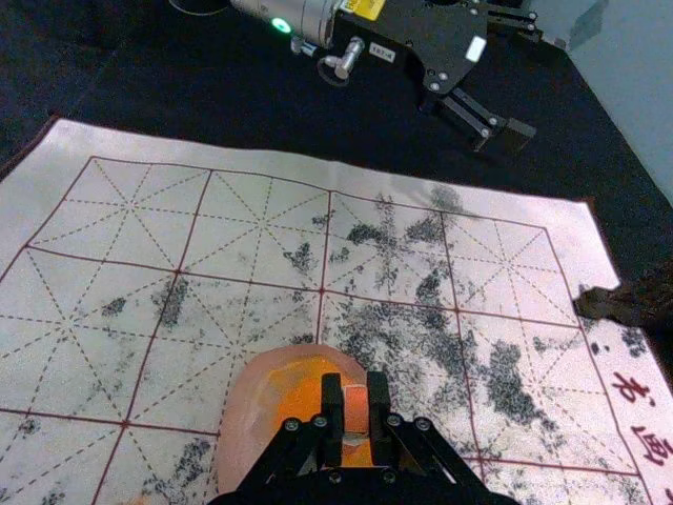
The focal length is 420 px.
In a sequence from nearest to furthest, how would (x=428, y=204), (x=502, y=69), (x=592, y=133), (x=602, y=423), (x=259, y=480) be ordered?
(x=259, y=480)
(x=602, y=423)
(x=428, y=204)
(x=592, y=133)
(x=502, y=69)

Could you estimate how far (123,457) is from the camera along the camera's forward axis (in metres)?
0.209

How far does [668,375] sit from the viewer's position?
292mm

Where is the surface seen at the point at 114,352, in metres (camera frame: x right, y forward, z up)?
(-0.128, 0.240, -0.058)

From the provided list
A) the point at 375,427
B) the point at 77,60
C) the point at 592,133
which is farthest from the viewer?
the point at 77,60

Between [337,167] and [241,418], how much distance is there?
0.228 meters

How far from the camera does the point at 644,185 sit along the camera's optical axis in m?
0.434

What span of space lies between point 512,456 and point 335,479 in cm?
18.0

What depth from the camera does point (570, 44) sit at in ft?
2.048

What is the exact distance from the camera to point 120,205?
1.004 ft

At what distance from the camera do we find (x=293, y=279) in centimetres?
29.2

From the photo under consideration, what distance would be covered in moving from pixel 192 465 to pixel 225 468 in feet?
0.063

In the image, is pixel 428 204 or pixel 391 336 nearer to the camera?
pixel 391 336

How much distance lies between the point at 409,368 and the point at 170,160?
251 mm

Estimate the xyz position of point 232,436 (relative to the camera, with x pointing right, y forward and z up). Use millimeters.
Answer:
(-53, 216, -96)

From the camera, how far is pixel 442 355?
0.901 ft

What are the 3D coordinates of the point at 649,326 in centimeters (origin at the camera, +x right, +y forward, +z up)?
(24.0, 31.2, -5.6)

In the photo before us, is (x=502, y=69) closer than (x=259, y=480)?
No

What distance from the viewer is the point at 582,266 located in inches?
13.62

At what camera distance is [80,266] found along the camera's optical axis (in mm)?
270

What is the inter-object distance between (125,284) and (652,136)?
547mm

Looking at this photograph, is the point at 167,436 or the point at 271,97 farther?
the point at 271,97

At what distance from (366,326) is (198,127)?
23.8 centimetres
